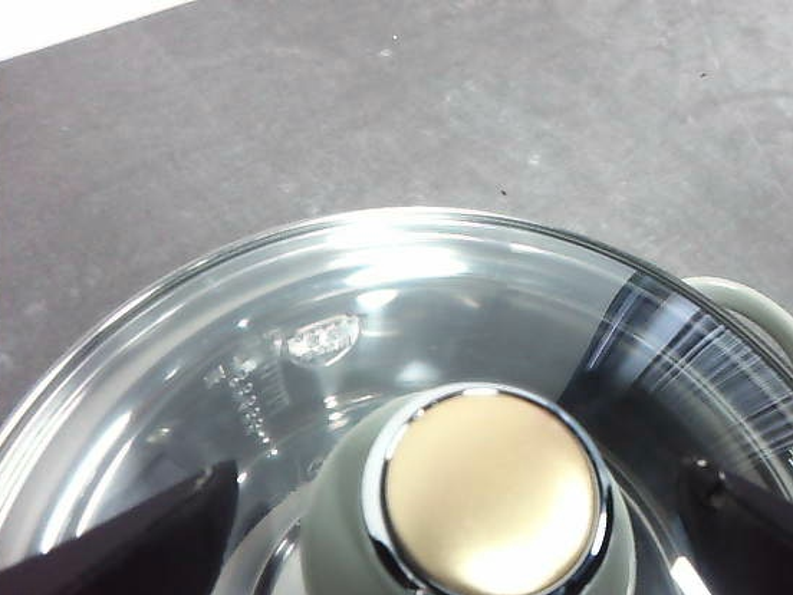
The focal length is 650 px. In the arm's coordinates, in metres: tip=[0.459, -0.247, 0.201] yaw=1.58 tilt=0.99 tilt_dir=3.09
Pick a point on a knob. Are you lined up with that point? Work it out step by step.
Knob: pixel (486, 539)
Spot straight below the gripper: (459, 477)
Offset right in the picture ≈ 0.005 m
Offset up in the picture ≈ -0.015 m
Picture right, in the arm's axes = (cos(yaw), sin(yaw)) = (cos(1.58), sin(1.58)) = (-0.009, 1.000)
Picture up, in the arm's axes = (-sin(yaw), cos(yaw)) = (-1.000, -0.009)
Move = offset right × picture right + offset up × picture up = 0.005 × (-0.009, 1.000) + (-0.015) × (-1.000, -0.009) = (0.015, 0.005) m
New position = tip + move = (0.459, -0.247) + (0.015, 0.005) = (0.474, -0.242) m
Length of the move = √(0.015² + 0.005²) = 0.016 m
Lined up (within 0.02 m)? 0.016 < 0.02, so yes
